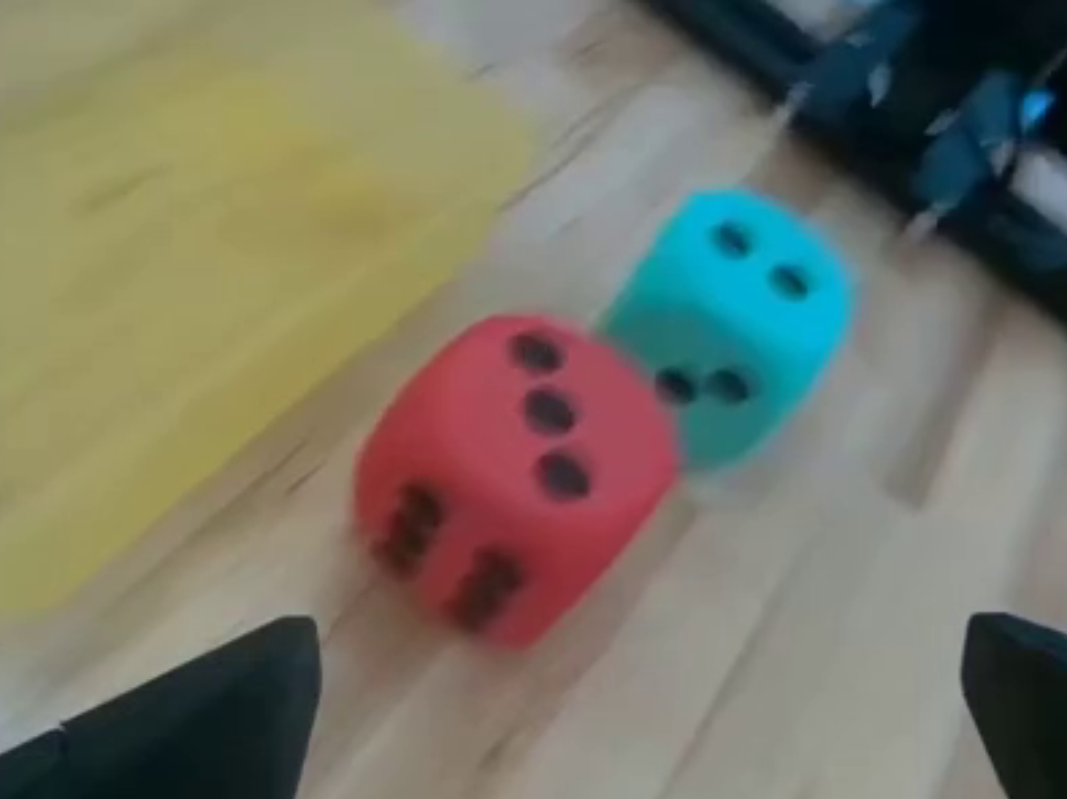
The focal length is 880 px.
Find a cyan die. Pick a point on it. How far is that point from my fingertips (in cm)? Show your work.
Where the fingertips would meet: pixel (655, 649), depth ≈ 11.0 cm
Cyan die: pixel (727, 323), depth ≈ 31.4 cm
Forward = object depth − fingertip depth = 31.4 − 11.0 = 20.4 cm
Right of the fingertips ≈ 4.5 cm
Down from the fingertips ≈ -8.1 cm
Distance = √(forward² + right² + down²) = √(20.4² + 4.5² + (-8.1)²) = 22.4 cm
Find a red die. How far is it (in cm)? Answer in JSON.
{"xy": [513, 475], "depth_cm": 24.3}
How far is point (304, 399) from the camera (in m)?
0.324
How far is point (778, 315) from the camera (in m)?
0.319
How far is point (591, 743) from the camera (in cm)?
30.0
